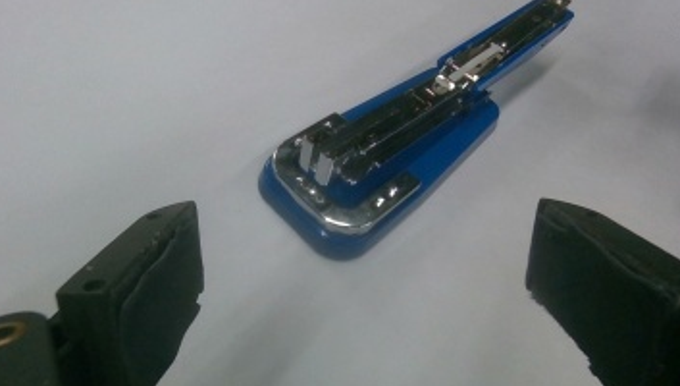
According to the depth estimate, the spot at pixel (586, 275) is 79 millimeters from the camera.
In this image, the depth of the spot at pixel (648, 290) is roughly 67 millimeters.
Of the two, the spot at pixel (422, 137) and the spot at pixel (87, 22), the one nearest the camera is the spot at pixel (422, 137).
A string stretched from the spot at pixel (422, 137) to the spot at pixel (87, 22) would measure 194 millimeters.
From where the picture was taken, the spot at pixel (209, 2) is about 258 millimeters away.
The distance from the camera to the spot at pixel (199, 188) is 178 millimeters.
